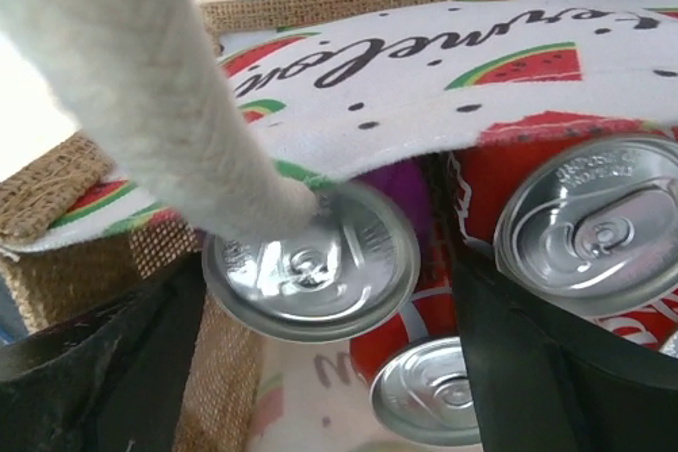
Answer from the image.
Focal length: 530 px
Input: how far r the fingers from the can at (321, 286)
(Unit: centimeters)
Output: 2.4 cm
